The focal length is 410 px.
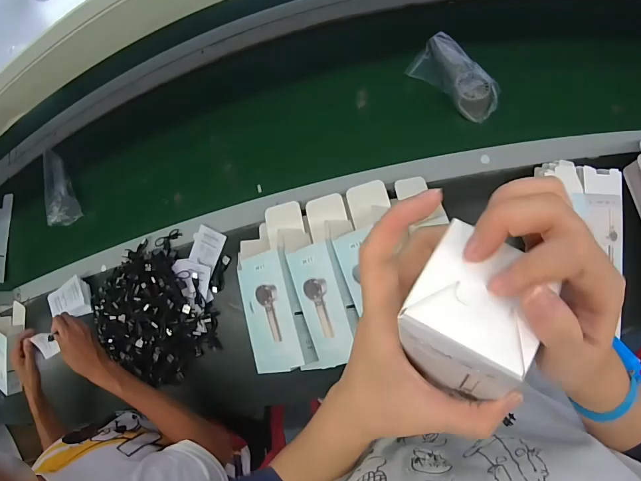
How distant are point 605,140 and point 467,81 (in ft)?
0.859

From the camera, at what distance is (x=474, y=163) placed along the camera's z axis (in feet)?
1.971

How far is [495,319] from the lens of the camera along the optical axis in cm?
15.8

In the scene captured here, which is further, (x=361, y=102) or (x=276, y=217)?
(x=361, y=102)

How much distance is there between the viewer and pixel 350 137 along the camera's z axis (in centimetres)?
66.4

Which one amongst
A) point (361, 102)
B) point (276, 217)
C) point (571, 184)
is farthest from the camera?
point (361, 102)

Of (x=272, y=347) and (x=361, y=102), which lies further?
(x=361, y=102)

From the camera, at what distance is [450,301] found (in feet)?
0.546

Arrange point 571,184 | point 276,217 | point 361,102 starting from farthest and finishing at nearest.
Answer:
point 361,102 → point 276,217 → point 571,184

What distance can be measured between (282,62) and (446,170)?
0.345m

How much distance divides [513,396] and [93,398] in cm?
97.8

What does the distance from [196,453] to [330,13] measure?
30.77 inches

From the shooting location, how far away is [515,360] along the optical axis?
0.146 meters

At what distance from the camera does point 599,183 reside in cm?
45.5

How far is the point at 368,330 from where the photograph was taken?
0.642 ft

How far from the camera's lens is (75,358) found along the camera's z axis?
580mm

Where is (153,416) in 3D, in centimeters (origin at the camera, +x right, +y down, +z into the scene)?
(-28.5, 27.2, 58.6)

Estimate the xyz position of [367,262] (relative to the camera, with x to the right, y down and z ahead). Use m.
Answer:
(0.022, 0.010, 0.187)

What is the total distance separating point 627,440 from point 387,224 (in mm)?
267

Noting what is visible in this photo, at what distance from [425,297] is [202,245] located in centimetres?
58.8

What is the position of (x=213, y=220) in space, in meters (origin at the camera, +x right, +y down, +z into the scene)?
(-0.190, -0.037, 0.703)

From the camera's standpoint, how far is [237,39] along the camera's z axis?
709mm
